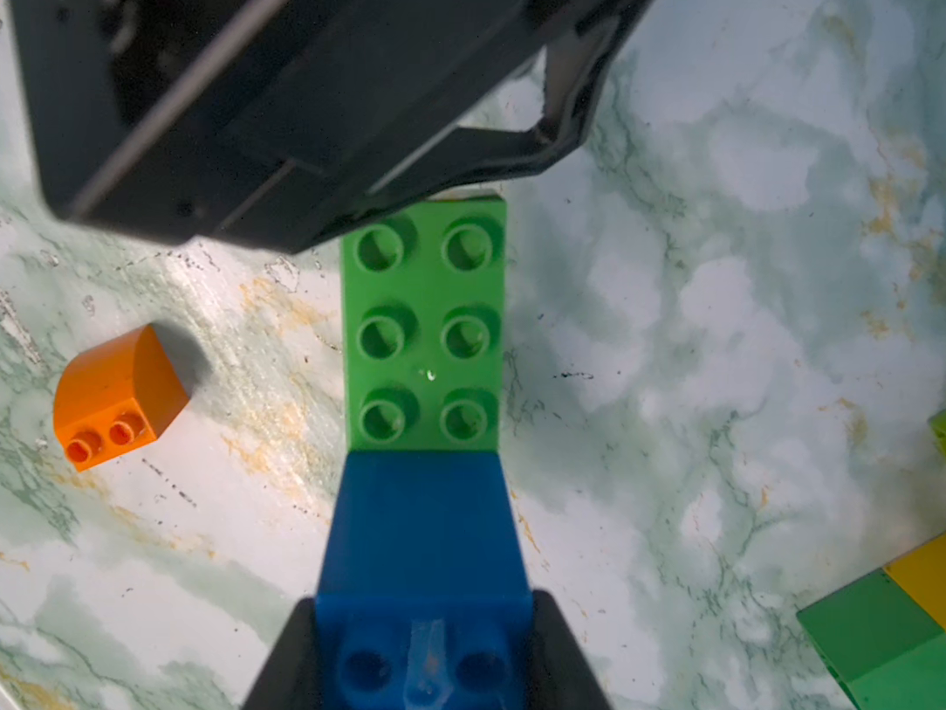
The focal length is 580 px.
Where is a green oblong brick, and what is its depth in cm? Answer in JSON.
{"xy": [426, 320], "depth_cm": 11.1}
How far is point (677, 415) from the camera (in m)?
0.22
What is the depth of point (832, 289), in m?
0.21
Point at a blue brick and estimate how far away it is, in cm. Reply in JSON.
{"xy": [421, 537], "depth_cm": 9.4}
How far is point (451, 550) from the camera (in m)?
0.09
